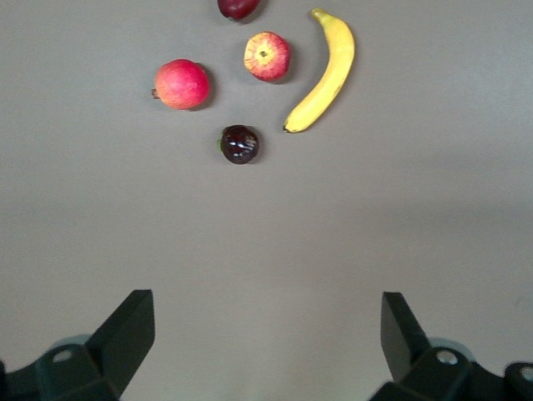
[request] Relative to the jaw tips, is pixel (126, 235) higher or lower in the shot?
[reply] Higher.
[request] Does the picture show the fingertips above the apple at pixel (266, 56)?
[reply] No.
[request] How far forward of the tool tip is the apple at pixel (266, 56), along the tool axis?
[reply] 15.9 in.
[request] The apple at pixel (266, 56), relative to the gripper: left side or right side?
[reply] Left.
